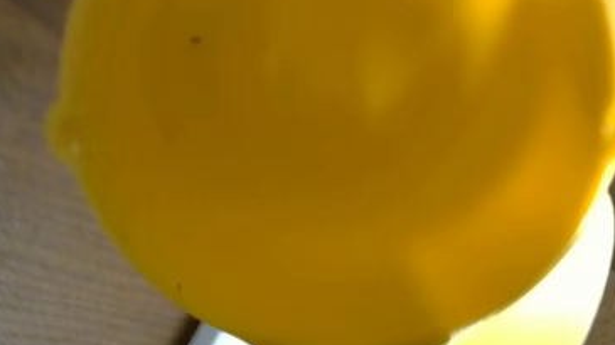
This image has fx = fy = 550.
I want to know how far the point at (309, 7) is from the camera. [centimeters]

8.2 centimeters

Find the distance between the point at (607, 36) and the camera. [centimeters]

8.3 centimeters

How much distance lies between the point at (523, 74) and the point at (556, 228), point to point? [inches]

1.0 inches

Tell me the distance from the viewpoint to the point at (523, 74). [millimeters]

86 millimeters

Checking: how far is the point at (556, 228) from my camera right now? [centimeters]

8.6 centimeters

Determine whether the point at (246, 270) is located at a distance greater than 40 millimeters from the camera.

Yes

